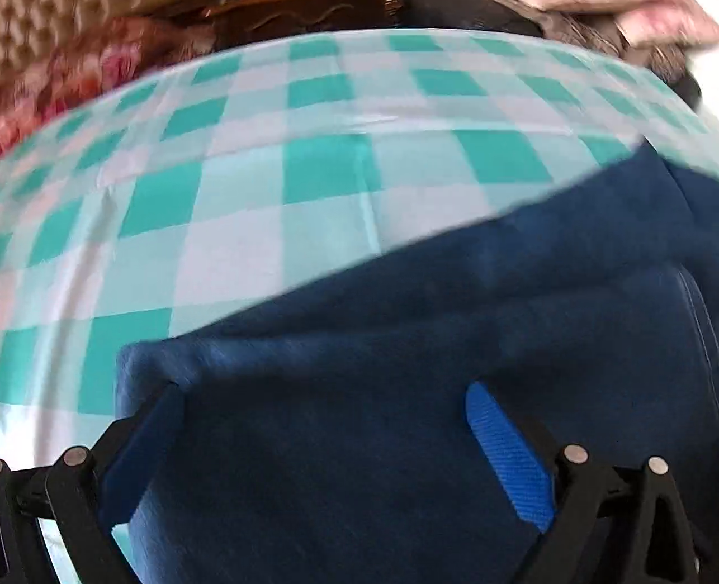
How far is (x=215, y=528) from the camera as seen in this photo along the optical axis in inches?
3.56

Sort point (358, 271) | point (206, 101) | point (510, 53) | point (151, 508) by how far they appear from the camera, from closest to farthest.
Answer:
point (151, 508) < point (358, 271) < point (206, 101) < point (510, 53)

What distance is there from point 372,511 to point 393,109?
9.93 inches

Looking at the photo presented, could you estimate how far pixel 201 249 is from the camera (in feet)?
0.569

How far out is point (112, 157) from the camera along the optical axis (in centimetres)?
23.6

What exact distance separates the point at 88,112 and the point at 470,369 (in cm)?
52.8

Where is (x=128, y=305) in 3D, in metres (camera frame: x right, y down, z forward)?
(-0.125, 0.008, 0.157)

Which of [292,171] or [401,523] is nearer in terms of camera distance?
[401,523]

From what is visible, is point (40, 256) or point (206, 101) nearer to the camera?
point (40, 256)

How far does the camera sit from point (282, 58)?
1.010 ft

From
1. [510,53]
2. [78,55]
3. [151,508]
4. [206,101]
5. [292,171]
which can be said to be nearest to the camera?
[151,508]

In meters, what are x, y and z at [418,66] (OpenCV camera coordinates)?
(0.063, -0.217, 0.281)

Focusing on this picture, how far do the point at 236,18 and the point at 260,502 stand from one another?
102.7cm

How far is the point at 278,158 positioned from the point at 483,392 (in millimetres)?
184

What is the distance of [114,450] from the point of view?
0.063 meters

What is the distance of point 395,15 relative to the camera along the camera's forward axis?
2.498ft

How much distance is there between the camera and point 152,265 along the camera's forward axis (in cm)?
17.0

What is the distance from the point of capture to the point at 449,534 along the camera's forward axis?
9.1 cm

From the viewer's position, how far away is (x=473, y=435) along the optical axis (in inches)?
4.24

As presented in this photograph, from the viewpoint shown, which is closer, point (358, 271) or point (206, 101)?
point (358, 271)

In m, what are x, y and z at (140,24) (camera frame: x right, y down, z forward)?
(-0.645, -0.828, 0.653)

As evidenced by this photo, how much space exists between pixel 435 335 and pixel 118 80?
0.913m

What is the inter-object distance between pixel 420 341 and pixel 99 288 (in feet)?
0.597
